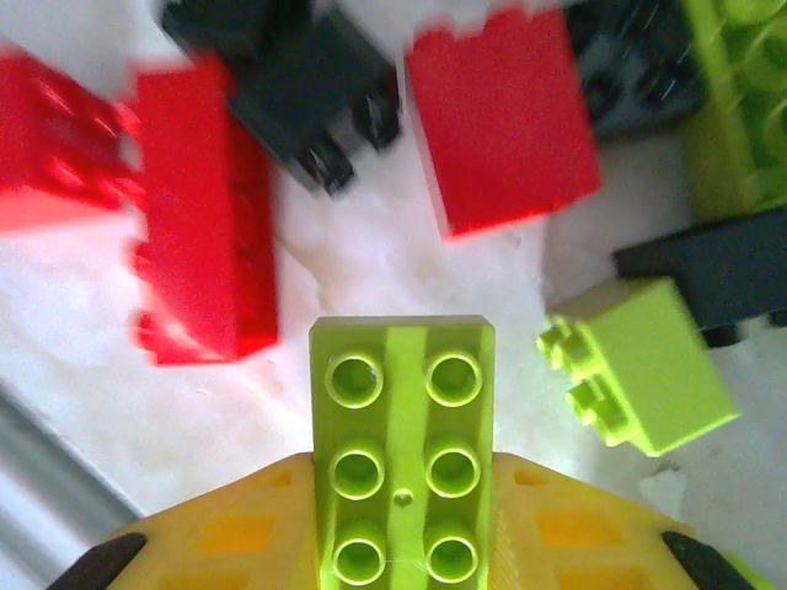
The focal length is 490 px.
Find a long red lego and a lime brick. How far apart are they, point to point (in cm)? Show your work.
Long red lego: at (496, 91), depth ≈ 9.5 cm
Lime brick: at (627, 341), depth ≈ 9.6 cm
Offset in the image plane ≈ 5.6 cm
Depth offset = 9.6 − 9.5 = 0.1 cm
Distance = √(offset in the image plane² + depth offset²) = √(5.6² + 0.1²) = 5.6 cm
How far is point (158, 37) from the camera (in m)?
0.130
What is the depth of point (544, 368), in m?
0.128
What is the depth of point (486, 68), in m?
0.095
